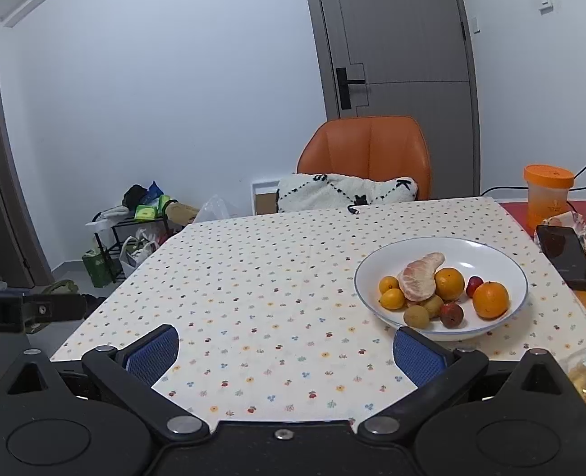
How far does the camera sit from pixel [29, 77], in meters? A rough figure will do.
Around 1.80 meters.

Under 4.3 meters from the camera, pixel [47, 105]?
Yep.

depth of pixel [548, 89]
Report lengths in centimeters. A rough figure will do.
About 88 centimeters from the camera.

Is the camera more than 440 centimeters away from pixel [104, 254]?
Nope.

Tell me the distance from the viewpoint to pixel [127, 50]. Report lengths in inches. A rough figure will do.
Somewhere near 67 inches.

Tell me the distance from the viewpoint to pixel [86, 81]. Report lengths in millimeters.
Approximately 1811 millimeters.

